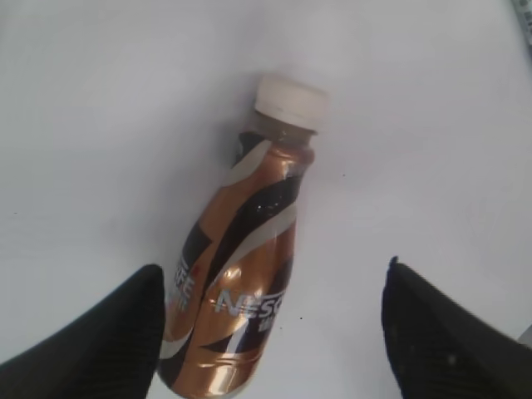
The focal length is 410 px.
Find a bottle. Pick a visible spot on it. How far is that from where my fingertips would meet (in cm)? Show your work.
Where the fingertips would meet: pixel (273, 293), depth: about 12.0 cm
Bottle: pixel (241, 283), depth: about 18.7 cm
Ahead = object depth - fingertip depth = 18.7 - 12.0 = 6.7 cm
Right of the fingertips: about -1.4 cm
Down from the fingertips: about 1.3 cm
Straight-line distance = sqrt(ahead^2 + right^2 + down^2) = sqrt(6.7^2 + (-1.4)^2 + 1.3^2) = 7.0 cm
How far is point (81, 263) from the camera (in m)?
0.24
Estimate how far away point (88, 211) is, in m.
0.23
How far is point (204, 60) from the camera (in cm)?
20.5
